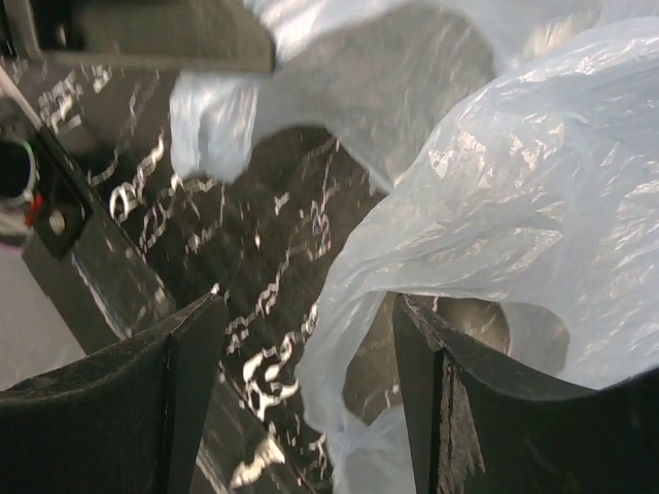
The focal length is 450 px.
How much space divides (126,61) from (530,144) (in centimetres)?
15.0

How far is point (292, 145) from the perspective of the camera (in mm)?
327

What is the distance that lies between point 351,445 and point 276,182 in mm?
194

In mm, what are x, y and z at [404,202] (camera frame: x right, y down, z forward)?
(29, -18, 177)

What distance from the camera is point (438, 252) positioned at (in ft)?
0.579

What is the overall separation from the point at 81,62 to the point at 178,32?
0.121 ft

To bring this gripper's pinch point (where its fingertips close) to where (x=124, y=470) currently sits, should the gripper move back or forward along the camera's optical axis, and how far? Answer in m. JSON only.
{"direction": "back", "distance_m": 0.073}

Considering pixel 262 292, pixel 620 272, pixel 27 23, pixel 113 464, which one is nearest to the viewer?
pixel 113 464

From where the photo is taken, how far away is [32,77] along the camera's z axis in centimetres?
46.9

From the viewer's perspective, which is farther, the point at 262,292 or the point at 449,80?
the point at 262,292

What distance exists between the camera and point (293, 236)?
1.071 feet

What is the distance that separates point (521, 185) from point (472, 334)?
12.8 centimetres

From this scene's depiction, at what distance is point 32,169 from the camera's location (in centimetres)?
44.4

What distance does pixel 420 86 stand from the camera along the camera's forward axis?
28.4 cm

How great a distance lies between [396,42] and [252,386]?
26.6cm

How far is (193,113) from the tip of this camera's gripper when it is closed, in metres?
0.082

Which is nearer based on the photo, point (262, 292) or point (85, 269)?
point (262, 292)

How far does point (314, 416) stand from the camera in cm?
30.6

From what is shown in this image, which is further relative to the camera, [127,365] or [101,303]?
[101,303]

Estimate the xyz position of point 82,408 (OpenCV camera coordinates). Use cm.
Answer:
(-3.5, 2.3, 6.3)

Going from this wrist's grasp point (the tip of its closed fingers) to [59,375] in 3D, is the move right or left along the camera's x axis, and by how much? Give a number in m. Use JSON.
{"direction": "left", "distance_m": 0.041}

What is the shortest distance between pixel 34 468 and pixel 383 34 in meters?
0.295

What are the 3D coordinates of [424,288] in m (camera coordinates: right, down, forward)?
(0.039, 0.017, 0.183)

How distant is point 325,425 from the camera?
0.310 m

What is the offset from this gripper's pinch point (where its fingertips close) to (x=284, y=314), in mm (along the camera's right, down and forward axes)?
(-25, 31, 181)

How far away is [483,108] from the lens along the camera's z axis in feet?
0.550

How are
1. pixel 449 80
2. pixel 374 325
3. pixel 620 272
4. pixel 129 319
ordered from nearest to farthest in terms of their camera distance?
pixel 620 272 < pixel 449 80 < pixel 374 325 < pixel 129 319
